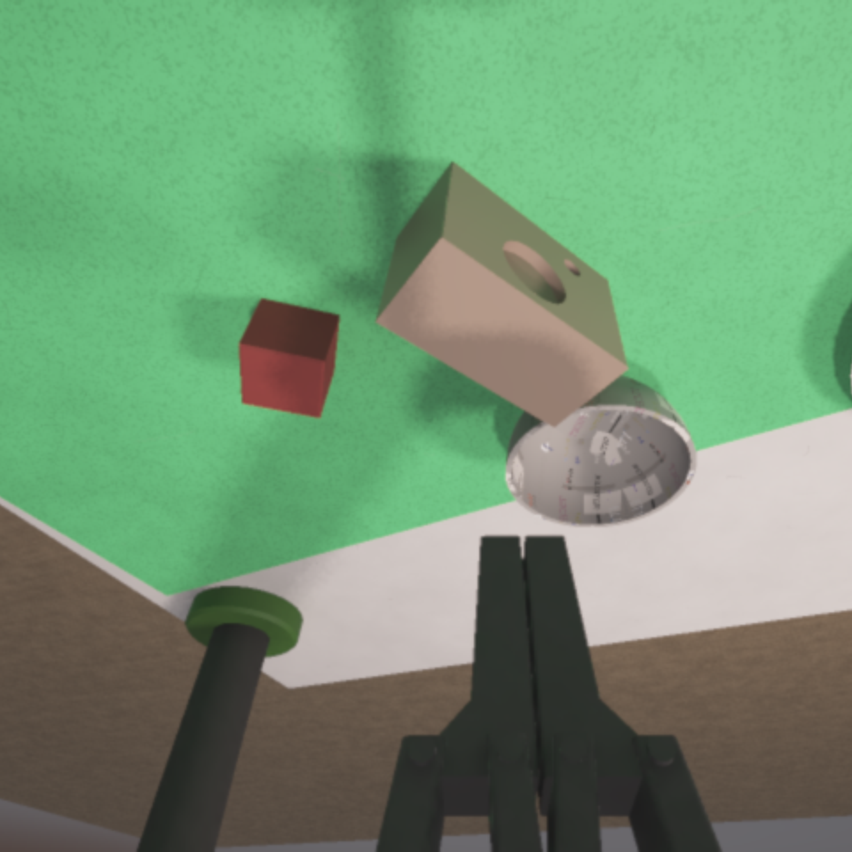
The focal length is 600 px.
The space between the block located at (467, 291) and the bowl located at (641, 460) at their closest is 0.5 centimeters.
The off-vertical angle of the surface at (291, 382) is 90 deg.
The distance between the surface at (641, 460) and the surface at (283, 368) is 18.6 centimeters.
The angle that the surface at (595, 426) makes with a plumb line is 90 deg.
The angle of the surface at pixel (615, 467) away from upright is 32 deg.
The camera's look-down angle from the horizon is 44 deg.
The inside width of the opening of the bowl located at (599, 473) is 8.4 centimeters.
